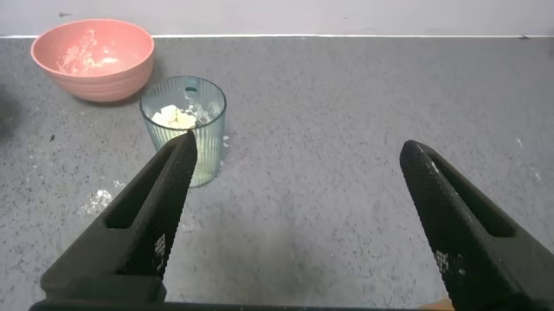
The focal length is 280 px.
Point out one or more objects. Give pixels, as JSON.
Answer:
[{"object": "cup", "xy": [184, 130]}]

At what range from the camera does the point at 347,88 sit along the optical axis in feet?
1.719

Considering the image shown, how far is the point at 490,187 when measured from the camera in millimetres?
415

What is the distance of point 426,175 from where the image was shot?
10.2cm

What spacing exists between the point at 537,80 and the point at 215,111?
2.526ft

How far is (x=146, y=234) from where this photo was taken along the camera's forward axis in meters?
0.076

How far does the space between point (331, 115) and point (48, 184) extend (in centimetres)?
40.0

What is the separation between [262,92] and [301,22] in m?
0.236

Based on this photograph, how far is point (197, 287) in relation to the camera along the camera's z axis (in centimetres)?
27.7

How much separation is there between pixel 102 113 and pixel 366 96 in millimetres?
437

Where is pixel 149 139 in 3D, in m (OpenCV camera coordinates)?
(-0.173, -0.026, 0.385)

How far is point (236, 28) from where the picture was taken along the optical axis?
58.0 cm

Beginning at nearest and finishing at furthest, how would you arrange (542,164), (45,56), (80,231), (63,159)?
(80,231), (63,159), (45,56), (542,164)

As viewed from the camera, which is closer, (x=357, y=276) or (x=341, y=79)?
(x=357, y=276)

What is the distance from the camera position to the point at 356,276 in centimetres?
30.5

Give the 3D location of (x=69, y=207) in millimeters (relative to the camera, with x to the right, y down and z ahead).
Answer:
(-228, 55, 309)

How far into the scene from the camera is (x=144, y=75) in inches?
15.78

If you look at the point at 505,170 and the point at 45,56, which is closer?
the point at 45,56
